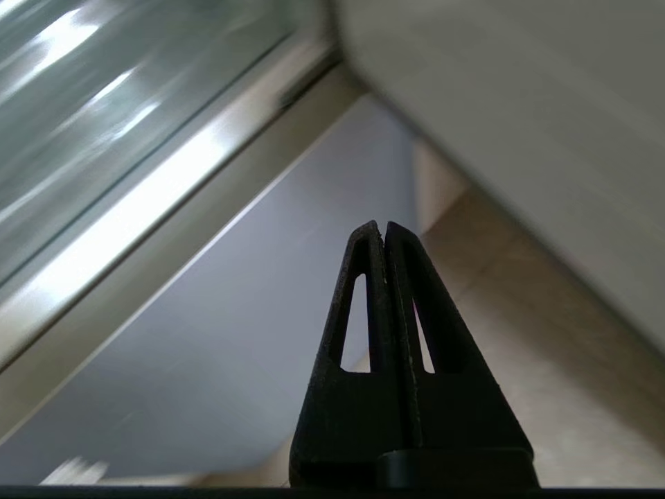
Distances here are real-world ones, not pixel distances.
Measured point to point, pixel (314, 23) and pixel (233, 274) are 0.279 metres apart.
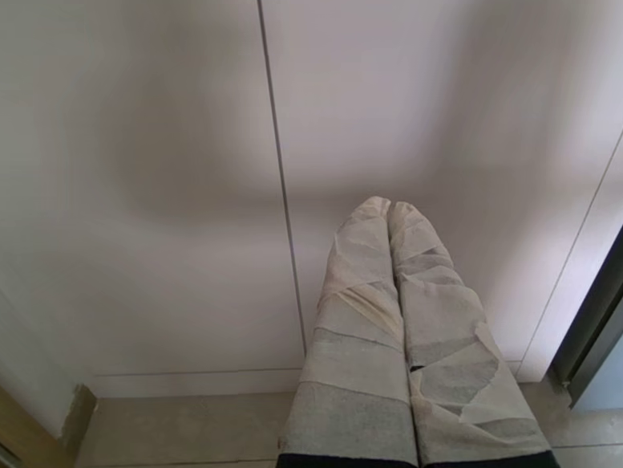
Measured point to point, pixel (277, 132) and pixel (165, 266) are 0.330 metres apart.
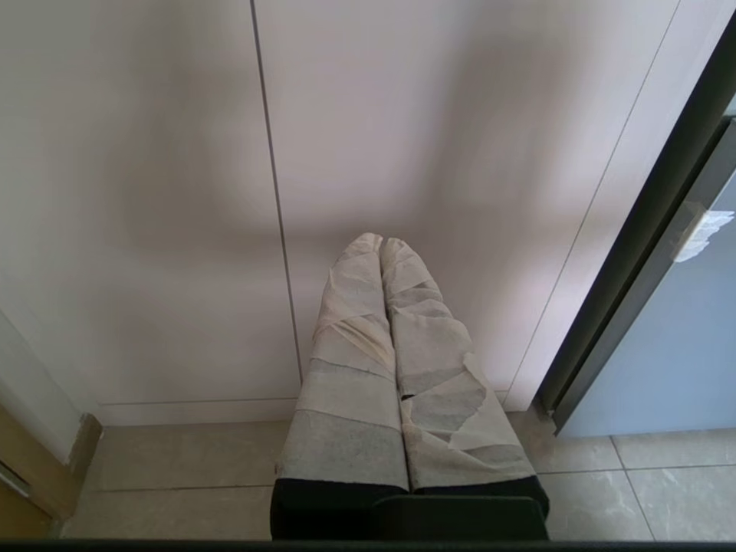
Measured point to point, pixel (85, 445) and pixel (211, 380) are 0.351 metres apart.
